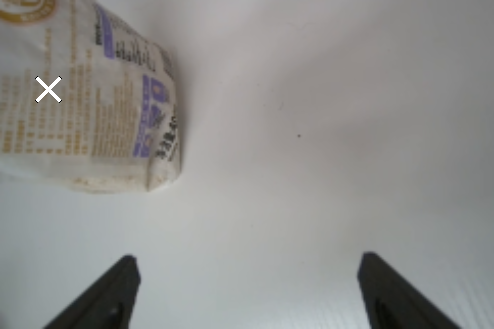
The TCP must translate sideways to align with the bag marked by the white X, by 13.7 cm left.
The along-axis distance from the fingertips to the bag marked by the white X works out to 9.2 cm.
